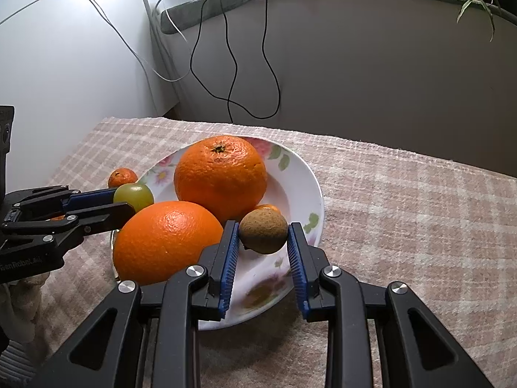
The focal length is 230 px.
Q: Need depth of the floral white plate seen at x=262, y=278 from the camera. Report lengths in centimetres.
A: 13
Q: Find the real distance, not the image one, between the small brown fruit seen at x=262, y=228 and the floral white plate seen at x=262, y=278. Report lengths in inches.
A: 2
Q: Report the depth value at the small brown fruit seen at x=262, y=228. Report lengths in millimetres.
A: 110
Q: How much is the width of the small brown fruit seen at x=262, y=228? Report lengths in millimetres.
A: 25
